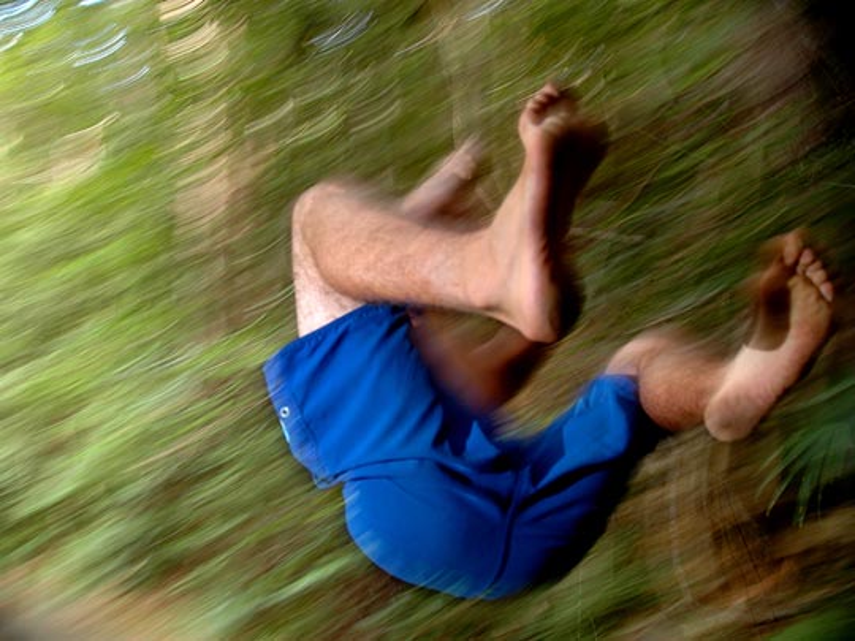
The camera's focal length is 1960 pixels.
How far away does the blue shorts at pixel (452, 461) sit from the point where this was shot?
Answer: 209.5 cm
